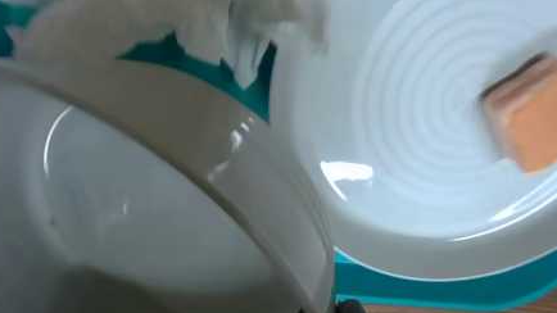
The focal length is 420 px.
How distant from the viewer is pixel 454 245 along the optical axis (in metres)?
0.21

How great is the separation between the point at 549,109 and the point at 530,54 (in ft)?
0.09

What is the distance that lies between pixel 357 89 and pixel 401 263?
9.2 cm

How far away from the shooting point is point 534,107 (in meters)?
0.16

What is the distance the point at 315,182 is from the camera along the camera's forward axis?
0.640 ft

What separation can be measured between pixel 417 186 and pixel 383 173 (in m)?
0.02

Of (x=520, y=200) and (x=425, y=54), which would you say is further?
(x=520, y=200)

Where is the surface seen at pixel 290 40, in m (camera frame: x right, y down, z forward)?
(0.005, -0.044, 0.159)

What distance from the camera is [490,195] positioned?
8.03 inches

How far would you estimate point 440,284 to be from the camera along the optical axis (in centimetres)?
22.7

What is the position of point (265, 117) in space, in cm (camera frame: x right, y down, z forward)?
(-0.5, -1.6, 17.9)

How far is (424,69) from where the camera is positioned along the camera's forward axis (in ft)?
0.57

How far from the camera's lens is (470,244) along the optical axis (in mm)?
213

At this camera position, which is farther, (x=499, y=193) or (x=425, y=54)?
(x=499, y=193)

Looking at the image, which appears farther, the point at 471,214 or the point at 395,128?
the point at 471,214

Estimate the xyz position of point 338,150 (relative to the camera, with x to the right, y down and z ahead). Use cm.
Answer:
(2.8, -0.3, 19.0)

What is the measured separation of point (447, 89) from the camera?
178 millimetres

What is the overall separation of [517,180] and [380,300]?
0.10 metres

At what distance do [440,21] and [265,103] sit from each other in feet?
0.26

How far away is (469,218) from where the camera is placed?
8.30 inches

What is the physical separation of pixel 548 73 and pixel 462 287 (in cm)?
13.1
